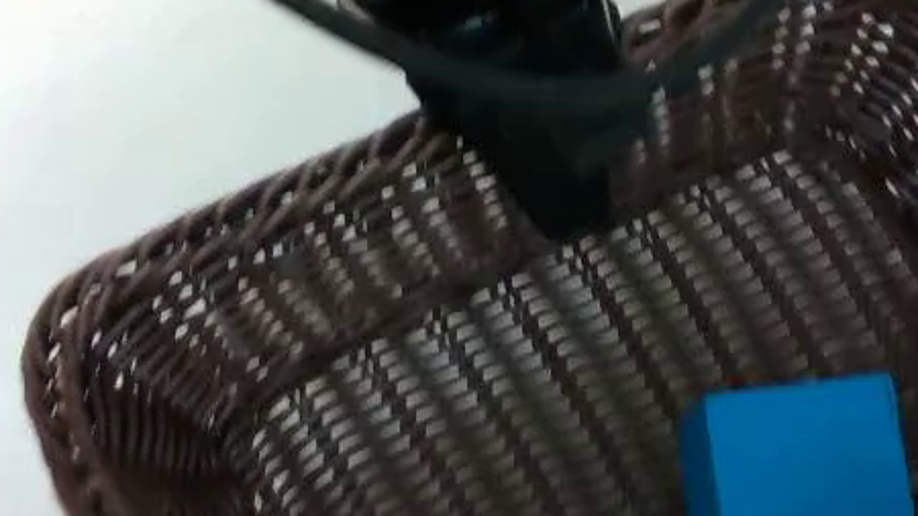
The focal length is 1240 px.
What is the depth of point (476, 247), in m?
0.42
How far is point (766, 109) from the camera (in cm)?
44.3
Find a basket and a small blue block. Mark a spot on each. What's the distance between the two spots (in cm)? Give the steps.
Basket: pixel (355, 421), depth ≈ 42.3 cm
Small blue block: pixel (796, 470), depth ≈ 35.5 cm
Difference across the image ≈ 13.6 cm
Depth difference = 42.3 - 35.5 = 6.8 cm
Distance = sqrt(difference across the image^2 + depth difference^2) = sqrt(13.6^2 + 6.8^2) = 15.2 cm
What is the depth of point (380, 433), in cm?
42.1
